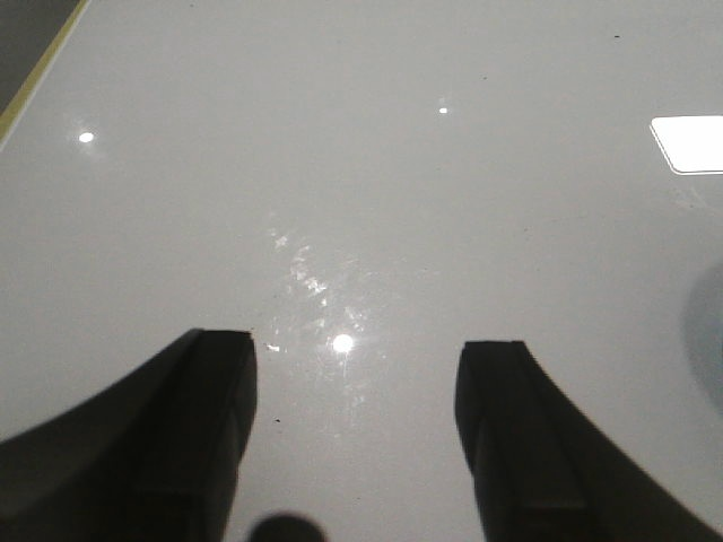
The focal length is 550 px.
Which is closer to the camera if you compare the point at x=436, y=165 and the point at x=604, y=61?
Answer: the point at x=436, y=165
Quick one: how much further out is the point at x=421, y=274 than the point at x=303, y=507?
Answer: 9.8 cm
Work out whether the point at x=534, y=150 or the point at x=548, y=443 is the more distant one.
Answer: the point at x=534, y=150
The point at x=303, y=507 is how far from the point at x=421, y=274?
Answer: 17.6 cm
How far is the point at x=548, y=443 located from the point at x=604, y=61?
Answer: 57.7 cm
